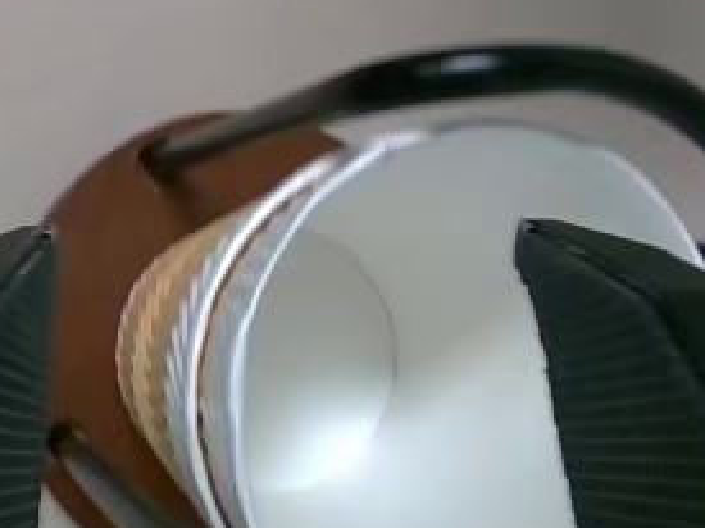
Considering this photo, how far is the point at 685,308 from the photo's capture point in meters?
0.082

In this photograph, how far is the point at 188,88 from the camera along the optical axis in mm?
235

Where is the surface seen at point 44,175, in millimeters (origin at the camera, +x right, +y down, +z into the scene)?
(-69, -20, 222)

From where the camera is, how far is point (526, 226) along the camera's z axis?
111mm

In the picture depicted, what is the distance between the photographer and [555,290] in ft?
0.329

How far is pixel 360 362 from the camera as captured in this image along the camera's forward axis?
0.763 feet

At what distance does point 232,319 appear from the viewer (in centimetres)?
12.8

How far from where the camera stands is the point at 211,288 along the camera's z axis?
0.448 feet

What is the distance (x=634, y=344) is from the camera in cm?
8.5

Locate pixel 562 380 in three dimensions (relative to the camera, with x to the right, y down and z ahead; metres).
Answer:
(0.019, 0.011, 0.101)

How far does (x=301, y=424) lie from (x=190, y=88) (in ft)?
0.265

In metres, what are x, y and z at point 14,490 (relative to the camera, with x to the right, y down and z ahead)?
(-0.026, 0.018, 0.077)

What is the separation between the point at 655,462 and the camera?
0.269ft

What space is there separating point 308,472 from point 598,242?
0.136m
